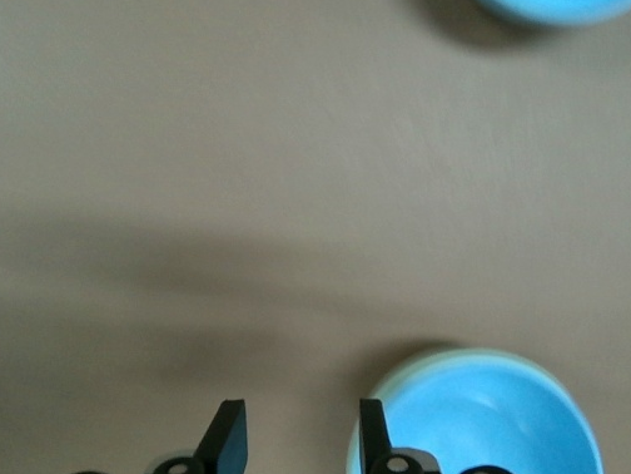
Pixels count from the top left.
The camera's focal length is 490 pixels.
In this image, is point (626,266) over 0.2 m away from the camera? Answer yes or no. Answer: Yes
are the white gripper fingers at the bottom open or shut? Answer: They're open, but the fingers are black, not white.
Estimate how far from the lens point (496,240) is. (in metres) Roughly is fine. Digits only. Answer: 0.30
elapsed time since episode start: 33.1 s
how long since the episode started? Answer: 33.1 s
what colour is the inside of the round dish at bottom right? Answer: bright light blue
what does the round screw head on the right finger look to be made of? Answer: metal, it seems
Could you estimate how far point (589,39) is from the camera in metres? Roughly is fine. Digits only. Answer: 0.29
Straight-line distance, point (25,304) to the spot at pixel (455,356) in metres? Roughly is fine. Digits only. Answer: 0.27
